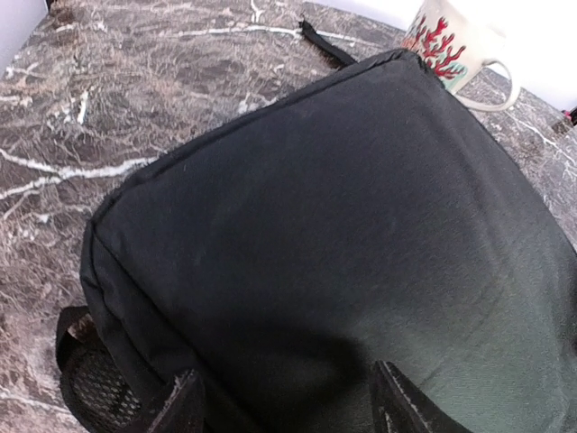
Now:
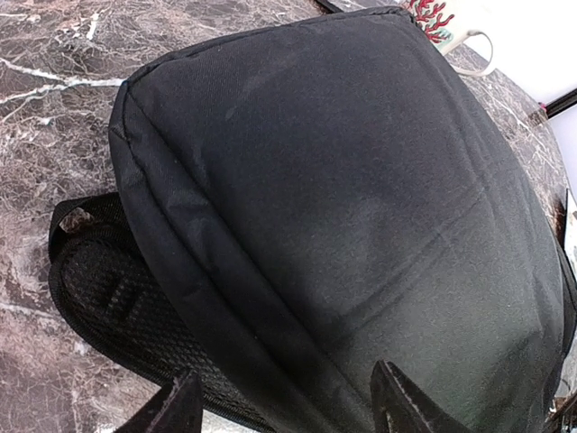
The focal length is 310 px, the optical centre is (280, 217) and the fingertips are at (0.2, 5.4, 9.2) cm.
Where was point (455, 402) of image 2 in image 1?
out of view
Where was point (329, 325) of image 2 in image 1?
out of view
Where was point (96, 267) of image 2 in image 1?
[102, 376]
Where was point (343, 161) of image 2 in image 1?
[332, 299]
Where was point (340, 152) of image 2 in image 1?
[329, 289]
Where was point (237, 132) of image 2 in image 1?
[208, 280]
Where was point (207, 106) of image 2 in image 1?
[174, 250]
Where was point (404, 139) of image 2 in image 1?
[410, 248]
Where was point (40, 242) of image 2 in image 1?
[51, 343]
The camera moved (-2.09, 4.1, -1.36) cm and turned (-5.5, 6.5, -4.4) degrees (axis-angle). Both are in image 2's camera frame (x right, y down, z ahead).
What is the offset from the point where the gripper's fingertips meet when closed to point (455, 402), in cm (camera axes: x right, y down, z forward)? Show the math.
Match in image 1: out of view, so can't triangulate
Depth by eye ≈ 11.7 cm
Right of the camera ≈ 8.6 cm
Down from the camera ≈ 9.1 cm
From the fingertips = (right, down, depth) - fingertips = (8.6, 9.1, 11.7) - (0.2, 5.4, 9.2) = (8.4, 3.7, 2.5) cm
Between the fingers? no
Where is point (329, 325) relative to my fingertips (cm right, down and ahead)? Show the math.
Match in image 1: out of view, so can't triangulate
Depth by eye ≈ 10.9 cm
Right of the camera ≈ 1.8 cm
Down from the camera ≈ 4.0 cm
From the fingertips = (right, down, depth) - fingertips = (1.8, 4.0, 10.9) - (0.2, 5.4, 9.2) = (1.6, -1.4, 1.7) cm
Between the fingers? no
